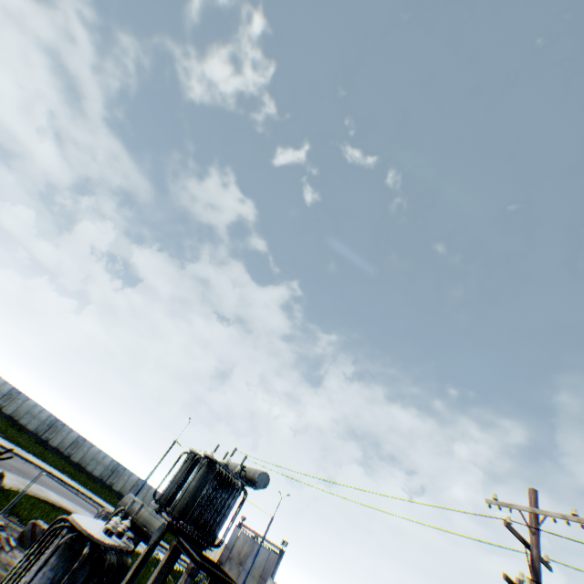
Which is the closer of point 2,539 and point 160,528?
point 160,528

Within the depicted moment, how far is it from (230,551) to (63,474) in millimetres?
22114

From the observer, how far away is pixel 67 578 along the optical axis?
7180 mm

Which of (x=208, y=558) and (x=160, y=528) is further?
(x=208, y=558)

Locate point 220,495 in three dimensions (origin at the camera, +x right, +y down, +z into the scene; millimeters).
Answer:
(-3289, 9363, 13406)

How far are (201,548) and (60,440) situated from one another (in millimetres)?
41335

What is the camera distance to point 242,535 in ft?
124

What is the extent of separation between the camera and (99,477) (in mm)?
42625

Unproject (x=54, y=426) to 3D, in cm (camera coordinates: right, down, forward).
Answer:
(-3389, 1919, 4162)

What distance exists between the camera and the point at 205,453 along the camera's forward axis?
14.4 meters

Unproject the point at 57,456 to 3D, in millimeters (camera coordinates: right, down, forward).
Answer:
(-30779, 21575, 38250)

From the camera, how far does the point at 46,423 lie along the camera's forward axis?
135ft

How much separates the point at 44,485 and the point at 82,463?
2174cm

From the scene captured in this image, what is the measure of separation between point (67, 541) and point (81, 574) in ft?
3.12

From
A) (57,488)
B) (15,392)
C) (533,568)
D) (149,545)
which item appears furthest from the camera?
(15,392)

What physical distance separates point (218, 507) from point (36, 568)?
708 centimetres

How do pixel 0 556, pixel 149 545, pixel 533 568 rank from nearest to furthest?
pixel 533 568, pixel 149 545, pixel 0 556

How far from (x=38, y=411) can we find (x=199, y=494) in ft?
140

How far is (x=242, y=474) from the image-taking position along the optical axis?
15992 mm

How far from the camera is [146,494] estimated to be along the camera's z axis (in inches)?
1773

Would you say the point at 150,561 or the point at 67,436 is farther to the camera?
the point at 67,436

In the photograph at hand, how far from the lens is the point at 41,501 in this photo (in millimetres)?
18391

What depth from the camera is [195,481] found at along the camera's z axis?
44.8ft
